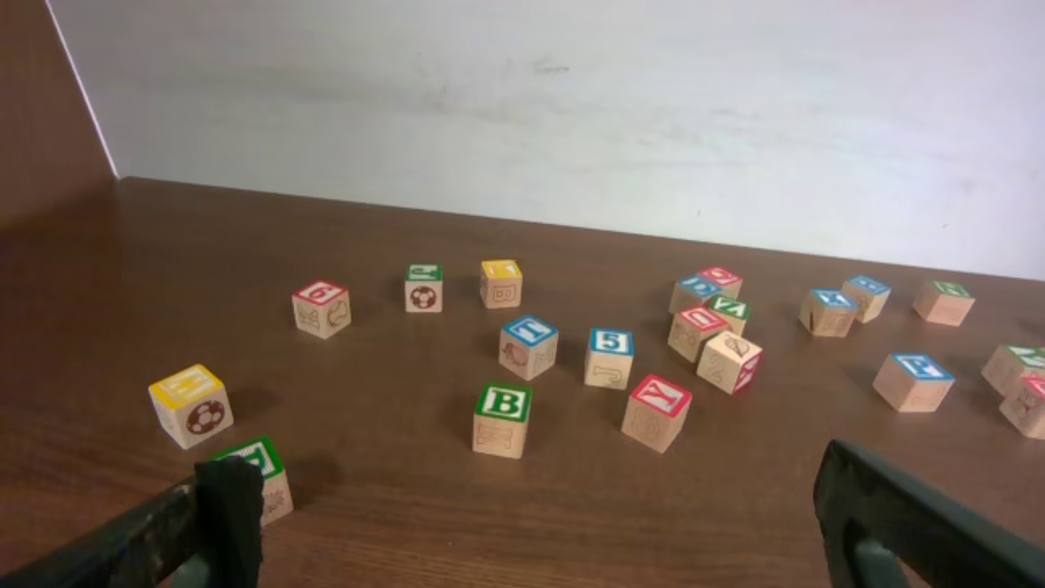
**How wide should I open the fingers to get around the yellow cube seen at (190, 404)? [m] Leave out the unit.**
0.040

